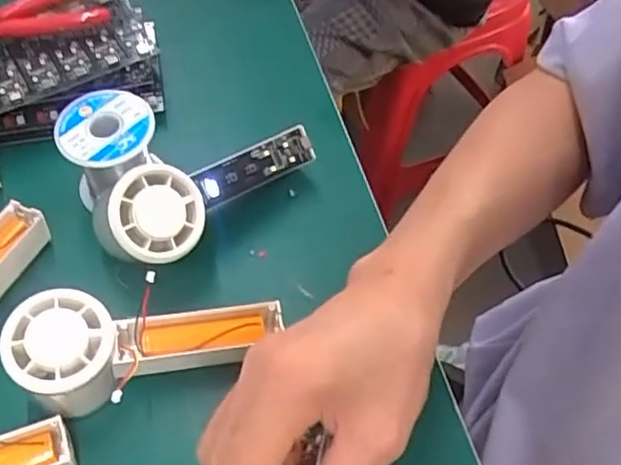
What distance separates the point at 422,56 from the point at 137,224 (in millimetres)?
695

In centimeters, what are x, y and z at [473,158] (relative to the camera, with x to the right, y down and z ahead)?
(9.2, -4.2, 37.5)

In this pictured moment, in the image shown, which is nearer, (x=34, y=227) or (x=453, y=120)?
(x=34, y=227)

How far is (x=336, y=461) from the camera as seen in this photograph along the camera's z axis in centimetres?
28.0

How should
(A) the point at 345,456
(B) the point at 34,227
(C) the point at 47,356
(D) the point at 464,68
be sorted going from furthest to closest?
(D) the point at 464,68, (B) the point at 34,227, (C) the point at 47,356, (A) the point at 345,456

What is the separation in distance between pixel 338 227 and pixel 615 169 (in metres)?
0.202

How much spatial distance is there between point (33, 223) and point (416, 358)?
0.258 metres

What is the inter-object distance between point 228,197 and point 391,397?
18.1 centimetres

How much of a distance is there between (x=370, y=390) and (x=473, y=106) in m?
1.057

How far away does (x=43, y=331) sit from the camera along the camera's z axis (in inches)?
12.53

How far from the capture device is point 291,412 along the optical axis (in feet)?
0.829

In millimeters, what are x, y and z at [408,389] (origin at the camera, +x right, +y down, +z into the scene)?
(42, 69, 284)

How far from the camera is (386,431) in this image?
0.926 feet

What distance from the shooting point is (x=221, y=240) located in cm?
41.0

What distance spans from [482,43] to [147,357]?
0.908m

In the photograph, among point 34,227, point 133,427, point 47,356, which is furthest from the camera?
point 34,227

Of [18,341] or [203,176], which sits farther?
[203,176]

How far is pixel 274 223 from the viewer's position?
445 mm

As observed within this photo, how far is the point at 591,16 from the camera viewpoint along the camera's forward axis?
383 mm

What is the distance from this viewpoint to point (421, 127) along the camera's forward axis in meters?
1.173

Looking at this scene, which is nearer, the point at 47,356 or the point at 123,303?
the point at 47,356

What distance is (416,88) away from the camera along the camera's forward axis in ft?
3.422

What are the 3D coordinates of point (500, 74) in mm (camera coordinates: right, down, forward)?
(347, -292, 1220)
